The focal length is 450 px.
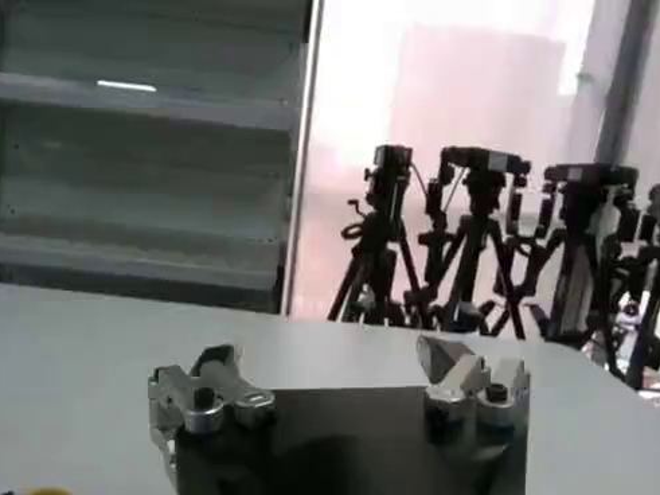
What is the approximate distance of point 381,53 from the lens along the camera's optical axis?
1.435 m

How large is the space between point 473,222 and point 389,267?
12.09 inches

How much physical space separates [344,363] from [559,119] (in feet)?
4.862

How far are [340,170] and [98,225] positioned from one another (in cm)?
75.7

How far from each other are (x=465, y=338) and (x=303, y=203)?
892mm

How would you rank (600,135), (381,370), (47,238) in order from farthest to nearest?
(600,135)
(47,238)
(381,370)

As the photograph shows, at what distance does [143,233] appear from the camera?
129.4 cm

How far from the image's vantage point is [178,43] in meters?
1.313

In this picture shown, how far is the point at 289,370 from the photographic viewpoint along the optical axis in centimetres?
43.0

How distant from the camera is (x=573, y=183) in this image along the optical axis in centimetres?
119.2

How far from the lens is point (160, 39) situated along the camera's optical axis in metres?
1.310

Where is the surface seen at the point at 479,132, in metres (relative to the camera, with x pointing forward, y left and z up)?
(1.552, -0.516, 0.397)

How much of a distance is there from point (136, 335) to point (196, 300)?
0.936 meters

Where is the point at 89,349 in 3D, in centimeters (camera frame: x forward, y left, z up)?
(41.9, 23.1, -9.7)

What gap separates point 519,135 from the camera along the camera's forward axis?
157.0 cm

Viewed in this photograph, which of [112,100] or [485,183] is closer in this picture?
[112,100]

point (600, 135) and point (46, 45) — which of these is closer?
point (46, 45)

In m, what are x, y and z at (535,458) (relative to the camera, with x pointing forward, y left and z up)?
(0.334, -0.156, -0.159)

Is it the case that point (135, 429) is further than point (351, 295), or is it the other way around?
point (351, 295)

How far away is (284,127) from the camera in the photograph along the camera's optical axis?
0.982 m

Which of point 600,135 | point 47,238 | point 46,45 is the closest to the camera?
point 47,238

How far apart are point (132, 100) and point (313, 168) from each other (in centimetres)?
60.1

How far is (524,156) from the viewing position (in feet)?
5.205
